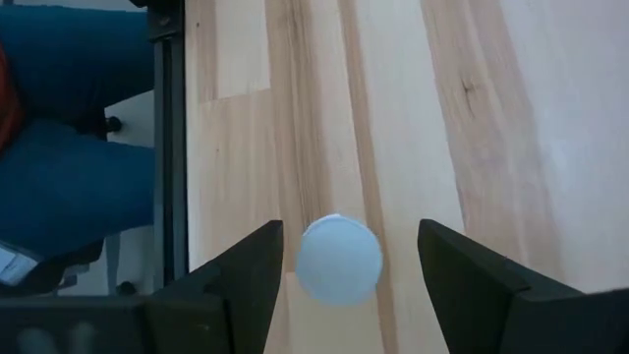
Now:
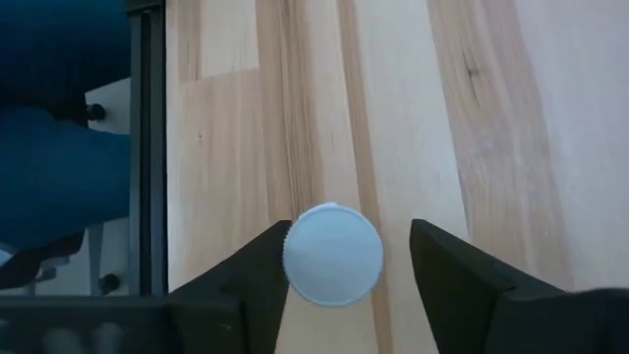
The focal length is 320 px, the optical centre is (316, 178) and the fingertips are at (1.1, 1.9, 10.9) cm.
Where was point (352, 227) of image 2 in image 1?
[353, 235]
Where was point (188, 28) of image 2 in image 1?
[205, 52]
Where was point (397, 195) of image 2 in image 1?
[399, 203]
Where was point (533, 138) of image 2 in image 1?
[526, 148]
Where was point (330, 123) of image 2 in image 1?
[336, 135]
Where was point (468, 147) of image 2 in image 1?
[465, 158]
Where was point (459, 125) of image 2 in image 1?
[456, 138]
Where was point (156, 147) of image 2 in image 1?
[178, 162]
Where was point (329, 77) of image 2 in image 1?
[335, 94]
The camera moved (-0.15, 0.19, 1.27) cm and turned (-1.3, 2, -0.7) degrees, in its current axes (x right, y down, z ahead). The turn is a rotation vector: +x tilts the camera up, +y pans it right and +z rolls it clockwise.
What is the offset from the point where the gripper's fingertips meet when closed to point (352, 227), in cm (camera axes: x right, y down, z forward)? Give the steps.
Same point in image 1: (353, 235)
Lens distortion: small
Corrected for the turn = (353, 235) rotated by (1.3, -2, 0.7) degrees = (341, 228)
Shift in x = 341 − 352 = -11 px
Pixels from centre = 341 − 316 = 25 px
Depth = (focal length × move right − pixels from centre × move ahead) ÷ shift = (320 × (-0.15) − 25 × 1.27) ÷ (-11) = (-48 − 31.75) ÷ (-11) = -79.75 ÷ (-11) = 7.2 cm
Right of the camera = (x − centre x) × depth ÷ focal length = (352 − 316) × 7.2 ÷ 320 = 0.8 cm
Down from the camera = (y − centre y) × depth ÷ focal length = (227 − 178) × 7.2 ÷ 320 = 1.1 cm
From the fingertips = (right, down, depth) − fingertips = (0.8, 1.1, 7.2) − (1.1, 1.9, 10.9) = (-0.3, -0.8, -3.7) cm
Between the fingers? no
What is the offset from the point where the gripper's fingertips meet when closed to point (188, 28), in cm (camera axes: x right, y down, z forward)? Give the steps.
Same point in image 1: (205, 52)
Lens distortion: small, but there's too little parallax to triangulate reliably
Depth by eye ≈ 17.9 cm
Right of the camera ≈ -7.3 cm
Down from the camera ≈ -8.5 cm
From the fingertips = (right, down, depth) − fingertips = (-7.3, -8.5, 17.9) − (1.1, 1.9, 10.9) = (-8.4, -10.4, 7.0) cm
Between the fingers? no
